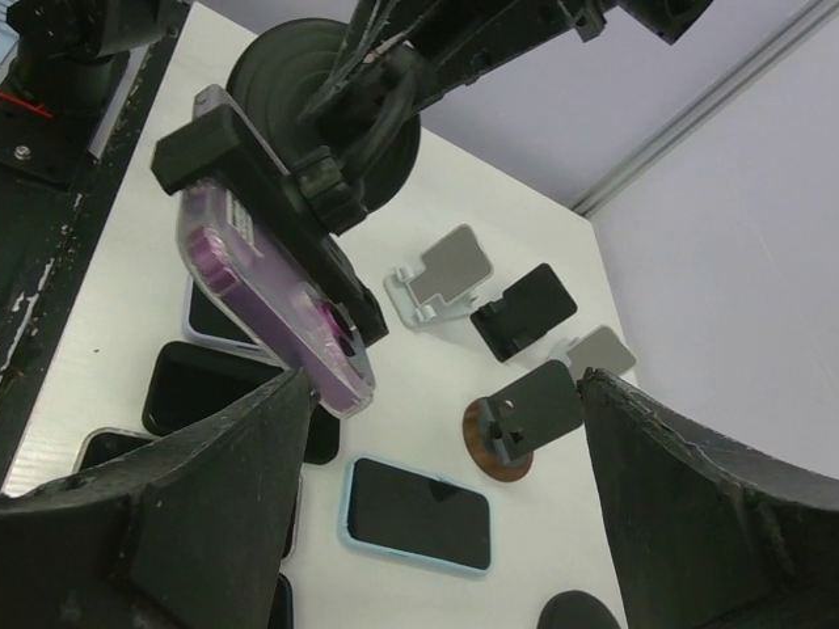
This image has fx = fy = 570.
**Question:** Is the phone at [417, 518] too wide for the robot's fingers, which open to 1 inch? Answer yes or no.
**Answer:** Yes

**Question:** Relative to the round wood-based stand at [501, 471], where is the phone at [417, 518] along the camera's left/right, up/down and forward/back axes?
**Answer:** 3.1 inches left; 0.6 inches down; 3.5 inches back

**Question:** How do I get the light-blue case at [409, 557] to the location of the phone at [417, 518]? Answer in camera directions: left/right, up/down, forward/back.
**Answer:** 0.2 inches right; 1.0 inches up; 0.9 inches forward

